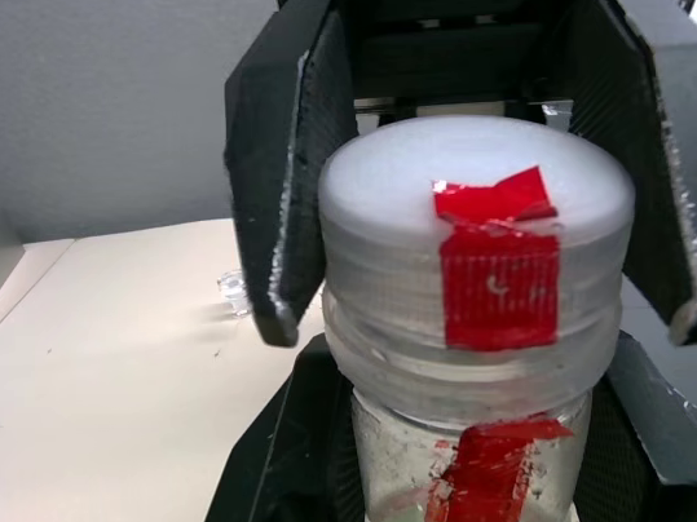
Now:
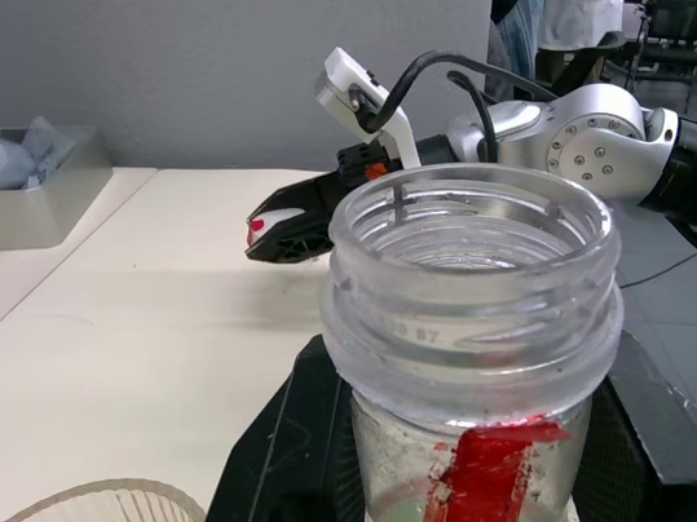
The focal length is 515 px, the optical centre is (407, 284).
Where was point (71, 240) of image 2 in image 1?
out of view
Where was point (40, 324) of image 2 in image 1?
out of view
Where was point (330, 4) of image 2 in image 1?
[233, 47]
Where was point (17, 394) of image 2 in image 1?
out of view
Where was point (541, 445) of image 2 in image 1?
on the gripper
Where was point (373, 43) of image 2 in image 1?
hidden
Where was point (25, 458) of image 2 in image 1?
out of view
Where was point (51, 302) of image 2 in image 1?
out of view
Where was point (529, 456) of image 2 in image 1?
on the gripper
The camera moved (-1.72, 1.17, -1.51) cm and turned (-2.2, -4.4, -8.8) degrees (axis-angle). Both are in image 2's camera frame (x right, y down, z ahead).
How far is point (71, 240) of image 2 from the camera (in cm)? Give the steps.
In image 1: out of view, so can't triangulate
Estimated depth ~ 44.6 cm
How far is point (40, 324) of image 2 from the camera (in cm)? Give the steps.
In image 1: out of view, so can't triangulate
Estimated depth ~ 34.7 cm
